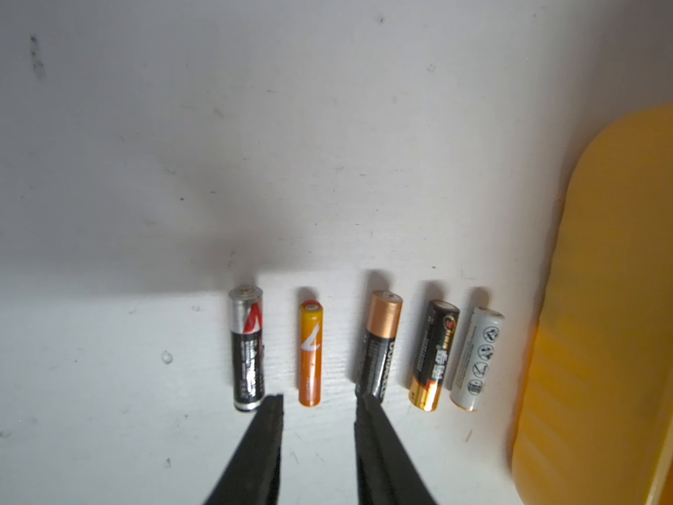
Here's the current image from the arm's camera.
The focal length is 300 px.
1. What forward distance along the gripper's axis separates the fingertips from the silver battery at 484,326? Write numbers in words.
Five centimetres
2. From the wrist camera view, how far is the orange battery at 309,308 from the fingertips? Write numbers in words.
Four centimetres
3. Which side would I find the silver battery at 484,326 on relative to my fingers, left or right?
Right
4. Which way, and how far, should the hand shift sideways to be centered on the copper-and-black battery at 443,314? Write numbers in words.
Six centimetres to the right
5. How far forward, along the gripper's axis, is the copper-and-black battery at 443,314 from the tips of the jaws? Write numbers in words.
Five centimetres
